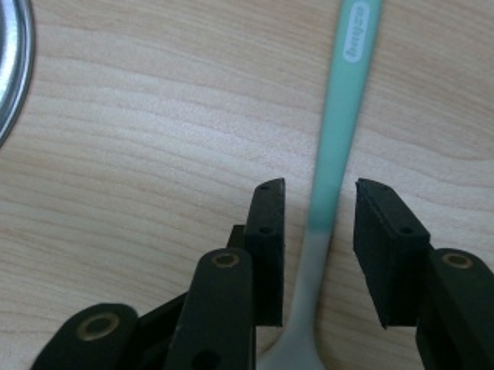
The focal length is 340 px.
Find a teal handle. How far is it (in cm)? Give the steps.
Position in the image: (335, 150)
Edge pixels: (325, 111), (356, 117)
Apparent size = sqrt((356 - 325)**2 + (117 - 111)**2) = 32 px
True size ~ 1.2 cm
Depth = focal length * true size / apparent size = 340 * 1.2 / 32 = 12.8 cm
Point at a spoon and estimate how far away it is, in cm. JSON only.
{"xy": [292, 353], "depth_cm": 12.7}
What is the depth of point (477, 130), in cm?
13.0
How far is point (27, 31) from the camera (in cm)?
13.6
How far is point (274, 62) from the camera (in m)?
0.134
